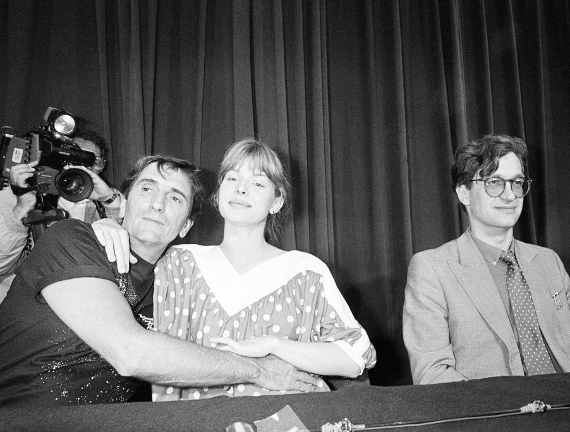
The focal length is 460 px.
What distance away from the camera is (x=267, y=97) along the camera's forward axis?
7.15 ft

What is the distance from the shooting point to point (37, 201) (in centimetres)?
173

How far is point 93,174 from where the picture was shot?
1832 mm

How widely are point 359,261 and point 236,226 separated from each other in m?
0.85

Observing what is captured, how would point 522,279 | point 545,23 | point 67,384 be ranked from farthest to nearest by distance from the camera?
point 545,23, point 522,279, point 67,384

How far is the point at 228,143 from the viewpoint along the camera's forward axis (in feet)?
7.05

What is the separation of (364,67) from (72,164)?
147 cm

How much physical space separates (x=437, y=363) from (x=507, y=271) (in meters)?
0.49

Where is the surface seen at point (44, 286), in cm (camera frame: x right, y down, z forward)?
(-60, 18, 115)

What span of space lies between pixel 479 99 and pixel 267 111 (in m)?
1.19

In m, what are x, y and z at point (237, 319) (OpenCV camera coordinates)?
(-0.14, 0.31, 1.38)

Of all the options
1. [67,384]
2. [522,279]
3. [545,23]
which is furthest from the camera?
[545,23]

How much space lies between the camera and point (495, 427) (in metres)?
0.74

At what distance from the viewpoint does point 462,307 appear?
1601 millimetres

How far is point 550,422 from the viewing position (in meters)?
0.76

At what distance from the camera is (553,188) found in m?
2.50

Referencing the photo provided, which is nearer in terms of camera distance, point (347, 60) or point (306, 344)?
point (306, 344)

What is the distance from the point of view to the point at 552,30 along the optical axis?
2.66 metres

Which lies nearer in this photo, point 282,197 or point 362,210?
point 282,197

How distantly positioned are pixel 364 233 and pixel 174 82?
1157mm

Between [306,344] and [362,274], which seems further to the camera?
[362,274]

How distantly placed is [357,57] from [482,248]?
1.18m

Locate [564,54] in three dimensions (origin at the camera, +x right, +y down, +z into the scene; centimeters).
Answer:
(160, -92, 264)
